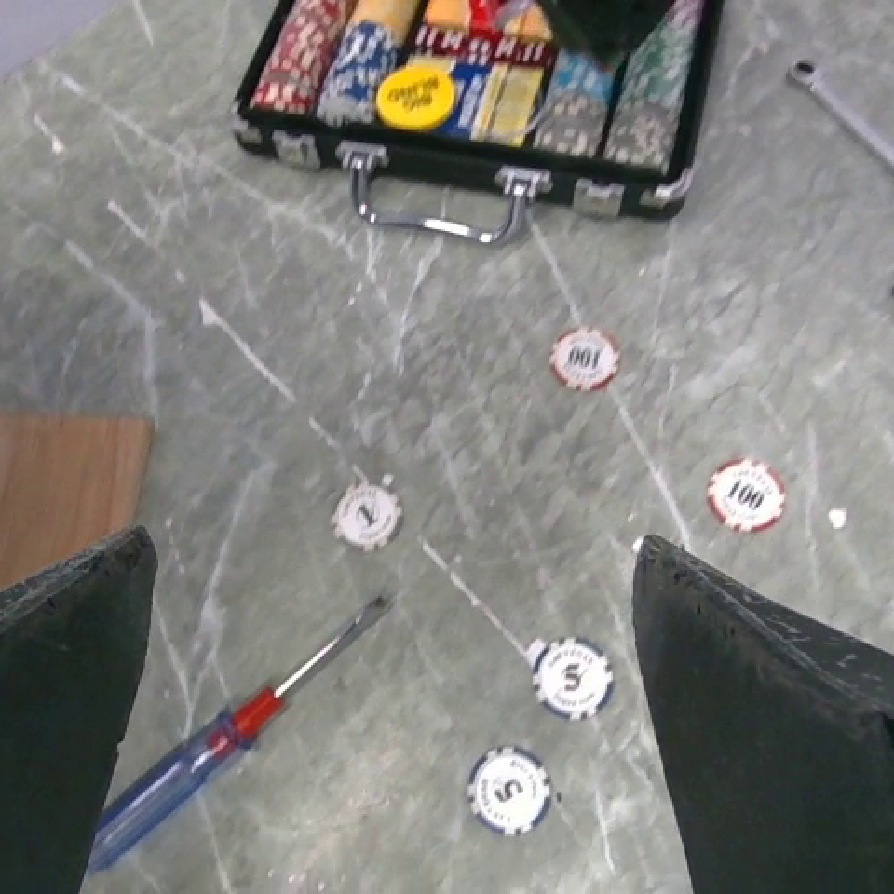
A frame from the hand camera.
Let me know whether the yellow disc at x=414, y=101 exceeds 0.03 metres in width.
yep

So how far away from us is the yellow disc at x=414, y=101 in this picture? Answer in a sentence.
It's about 0.509 metres away.

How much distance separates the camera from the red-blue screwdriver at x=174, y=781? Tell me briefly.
Depth: 0.396 metres.

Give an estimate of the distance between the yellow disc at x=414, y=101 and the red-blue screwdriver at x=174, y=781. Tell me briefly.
About 0.418 metres, straight-line.

